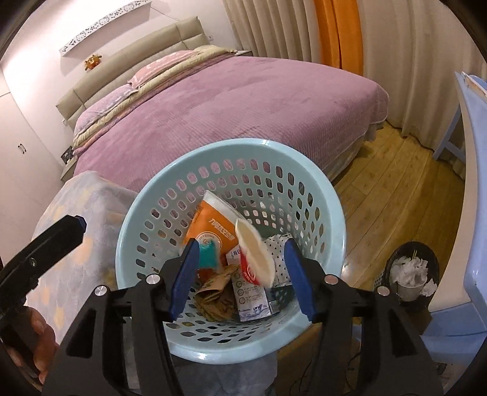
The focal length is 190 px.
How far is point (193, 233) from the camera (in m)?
0.294
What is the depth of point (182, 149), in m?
0.605
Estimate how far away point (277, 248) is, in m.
0.309
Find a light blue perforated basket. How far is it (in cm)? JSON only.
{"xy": [304, 171], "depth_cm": 20.4}
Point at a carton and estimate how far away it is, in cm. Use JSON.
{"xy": [250, 297], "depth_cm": 26.6}
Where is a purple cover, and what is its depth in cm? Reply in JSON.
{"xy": [243, 100], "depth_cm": 70.8}
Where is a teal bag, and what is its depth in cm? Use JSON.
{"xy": [209, 254], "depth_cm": 27.6}
